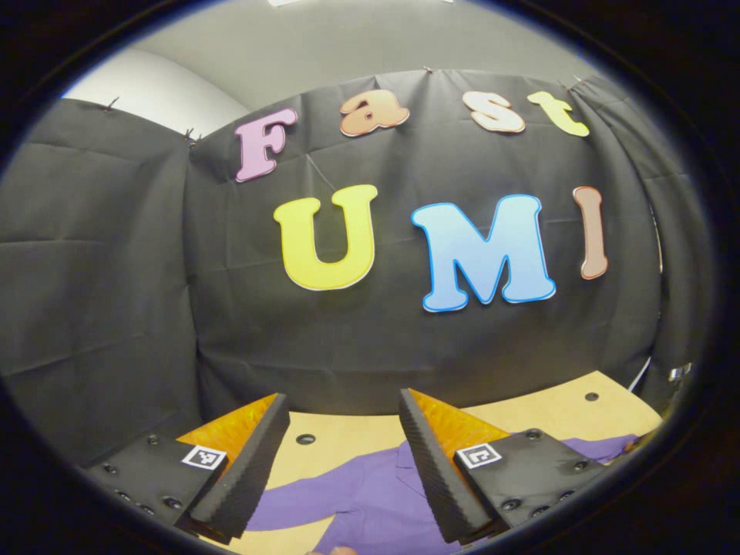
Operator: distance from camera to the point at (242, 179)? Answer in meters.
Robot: 0.889 meters
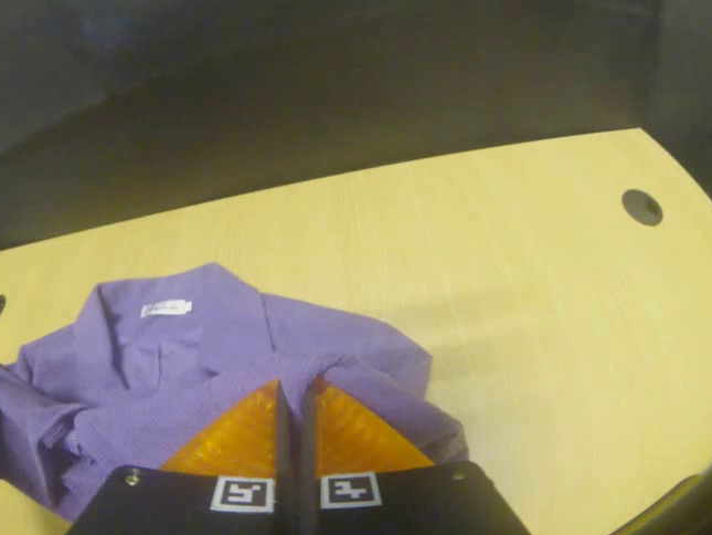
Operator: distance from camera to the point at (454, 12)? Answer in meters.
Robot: 0.258 meters
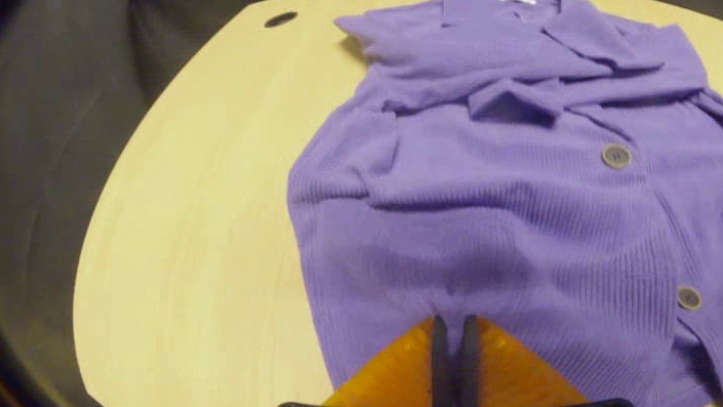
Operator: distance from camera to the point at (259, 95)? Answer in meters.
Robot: 0.323 meters
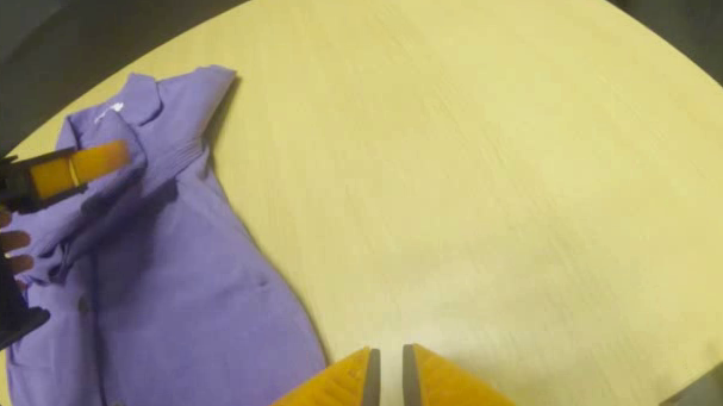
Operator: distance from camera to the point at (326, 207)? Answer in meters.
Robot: 0.290 meters
